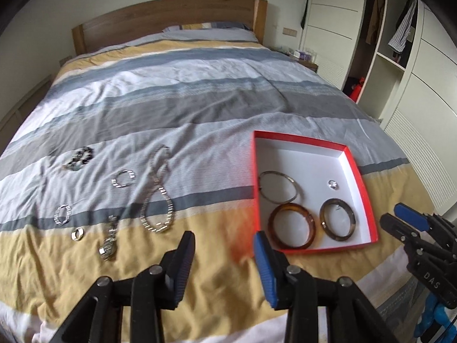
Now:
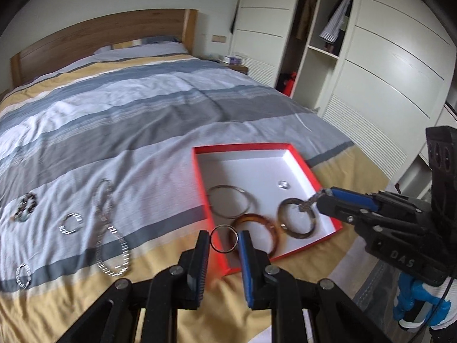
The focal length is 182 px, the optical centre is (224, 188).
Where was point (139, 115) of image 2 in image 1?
[206, 94]
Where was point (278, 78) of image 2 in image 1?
[346, 80]
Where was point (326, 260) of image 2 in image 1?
[354, 269]
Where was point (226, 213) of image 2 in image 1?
[272, 198]
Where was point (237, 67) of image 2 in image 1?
[307, 63]
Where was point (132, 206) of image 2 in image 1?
[186, 174]
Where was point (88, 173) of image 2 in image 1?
[148, 137]
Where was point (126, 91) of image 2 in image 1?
[194, 70]
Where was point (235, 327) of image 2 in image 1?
[249, 308]
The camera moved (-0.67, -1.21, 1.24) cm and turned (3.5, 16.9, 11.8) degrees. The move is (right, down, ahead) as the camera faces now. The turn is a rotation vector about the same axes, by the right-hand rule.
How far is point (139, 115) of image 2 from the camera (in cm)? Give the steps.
In image 1: (206, 94)
Lens distortion: too large to triangulate
Estimated depth ≈ 41.7 cm
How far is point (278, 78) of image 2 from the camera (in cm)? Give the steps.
In image 1: (346, 80)
Lens distortion: too large to triangulate
Estimated depth ≈ 138.9 cm
